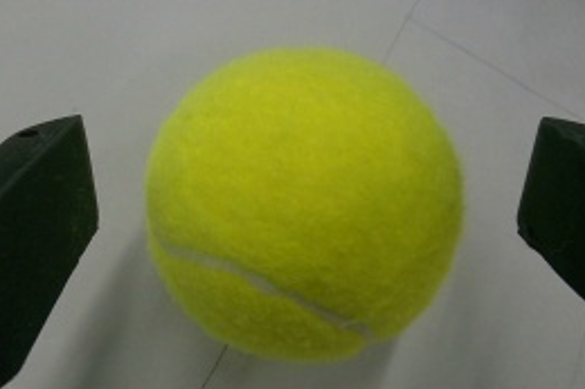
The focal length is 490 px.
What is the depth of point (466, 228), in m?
0.150
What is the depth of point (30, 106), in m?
0.138
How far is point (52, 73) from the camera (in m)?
0.142
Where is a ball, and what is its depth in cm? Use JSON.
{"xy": [304, 203], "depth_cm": 7.6}
